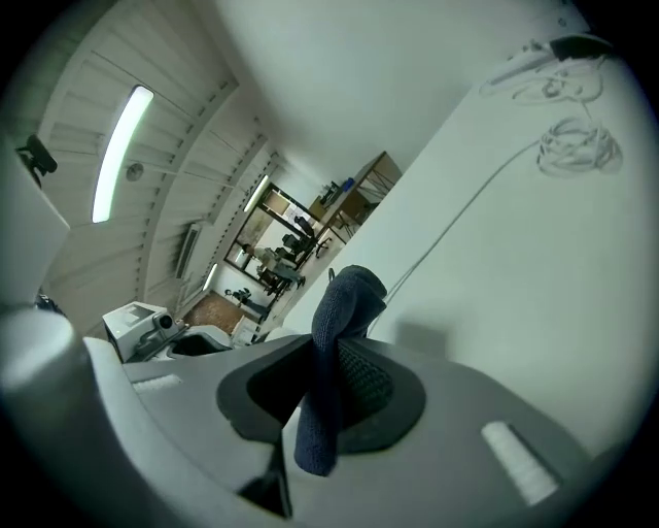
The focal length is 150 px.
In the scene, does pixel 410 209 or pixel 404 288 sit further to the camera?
pixel 410 209

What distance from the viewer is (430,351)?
0.102 metres

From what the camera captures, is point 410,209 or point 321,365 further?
point 410,209

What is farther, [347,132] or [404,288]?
[347,132]

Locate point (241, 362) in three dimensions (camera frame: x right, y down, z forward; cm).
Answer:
(-4.2, 4.9, 6.1)

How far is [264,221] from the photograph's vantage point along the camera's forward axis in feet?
13.800

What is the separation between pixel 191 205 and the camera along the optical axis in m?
2.258

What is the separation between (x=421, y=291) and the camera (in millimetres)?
148

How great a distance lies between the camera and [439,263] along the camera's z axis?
0.482ft

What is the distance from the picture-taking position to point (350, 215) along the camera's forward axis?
270.9 centimetres

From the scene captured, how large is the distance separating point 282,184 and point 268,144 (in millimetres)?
1122

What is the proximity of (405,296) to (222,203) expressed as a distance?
13.273ft

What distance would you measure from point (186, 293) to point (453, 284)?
535.0cm

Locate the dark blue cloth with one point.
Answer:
[346, 299]

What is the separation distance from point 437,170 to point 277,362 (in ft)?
1.228

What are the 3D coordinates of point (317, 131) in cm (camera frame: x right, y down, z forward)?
(-12.5, -148.0, 150.5)

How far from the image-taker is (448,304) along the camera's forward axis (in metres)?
0.113

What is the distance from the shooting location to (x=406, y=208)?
27.5 cm
